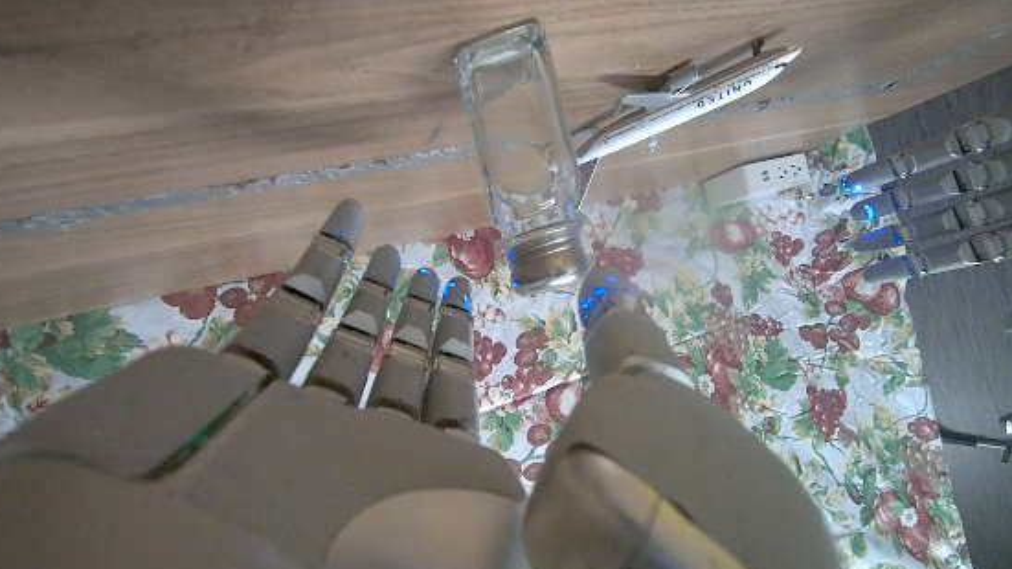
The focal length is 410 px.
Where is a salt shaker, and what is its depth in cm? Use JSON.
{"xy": [520, 155], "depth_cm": 16.6}
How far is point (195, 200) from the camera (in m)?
0.240
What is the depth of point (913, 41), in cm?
30.5
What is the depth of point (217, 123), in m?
0.173
